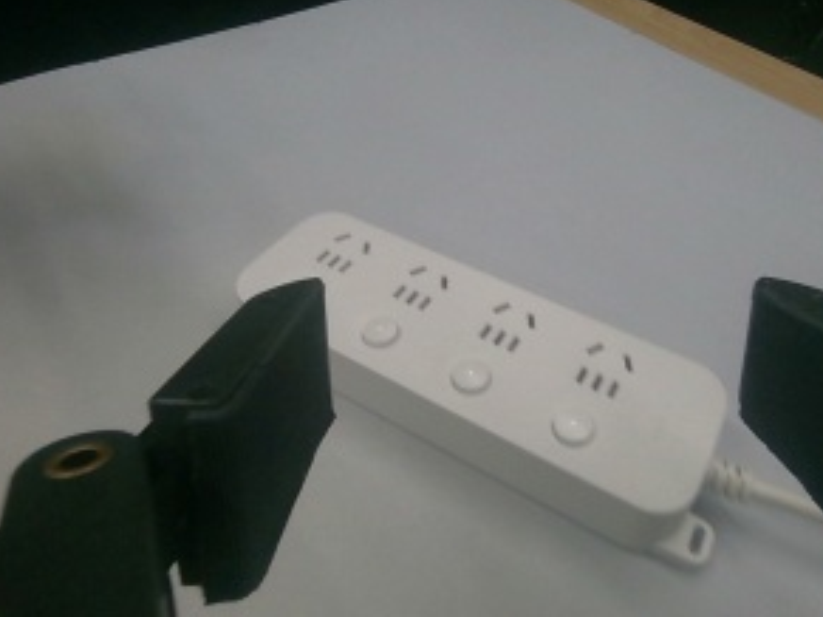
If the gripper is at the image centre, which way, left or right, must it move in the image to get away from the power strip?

Left

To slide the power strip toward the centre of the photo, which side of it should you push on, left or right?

Right

